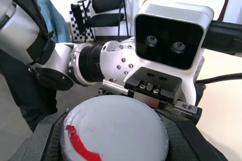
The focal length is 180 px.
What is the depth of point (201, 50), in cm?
11.1
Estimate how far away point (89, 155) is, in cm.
7.0
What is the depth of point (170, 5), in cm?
9.8
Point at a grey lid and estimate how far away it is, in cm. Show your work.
Position in the image: (115, 144)
Edges: (61, 135), (167, 153)
Size in pixels = √((167 − 61)² + (153 − 135)²) = 108 px
Actual size ≈ 4.5 cm
Distance = focal length × actual size / size in pixels = 180 × 4.5 / 108 = 7.5 cm
